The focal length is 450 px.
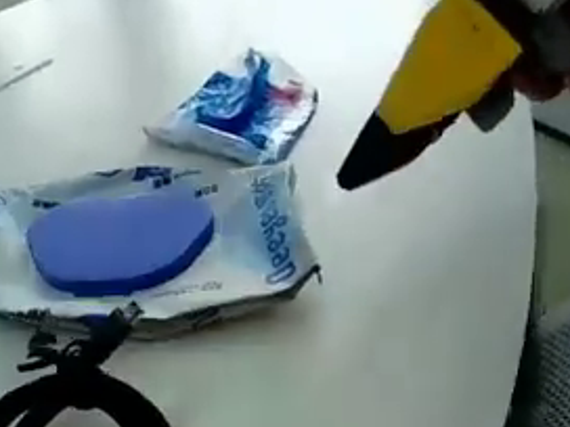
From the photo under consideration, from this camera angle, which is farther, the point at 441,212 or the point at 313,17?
the point at 313,17

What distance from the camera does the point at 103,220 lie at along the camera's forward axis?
0.24m

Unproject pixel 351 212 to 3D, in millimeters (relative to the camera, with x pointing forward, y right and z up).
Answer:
(274, 41, 1)

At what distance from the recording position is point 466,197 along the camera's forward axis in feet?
0.97

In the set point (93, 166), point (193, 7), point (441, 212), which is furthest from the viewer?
point (193, 7)

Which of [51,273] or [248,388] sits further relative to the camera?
[51,273]

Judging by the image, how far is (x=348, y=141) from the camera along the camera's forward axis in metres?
0.34

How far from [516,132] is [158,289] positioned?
0.36 meters

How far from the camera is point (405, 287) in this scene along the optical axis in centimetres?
22.9

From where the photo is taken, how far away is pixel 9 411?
0.429 feet

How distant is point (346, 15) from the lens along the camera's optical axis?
64.9 cm

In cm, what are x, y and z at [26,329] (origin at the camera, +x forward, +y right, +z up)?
(19.0, -12.9, -5.8)

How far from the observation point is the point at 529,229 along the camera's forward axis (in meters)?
0.28

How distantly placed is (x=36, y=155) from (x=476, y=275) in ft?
1.10

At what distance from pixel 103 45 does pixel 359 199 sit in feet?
1.46

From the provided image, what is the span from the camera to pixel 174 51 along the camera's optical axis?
500 millimetres

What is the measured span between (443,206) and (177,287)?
0.18 meters
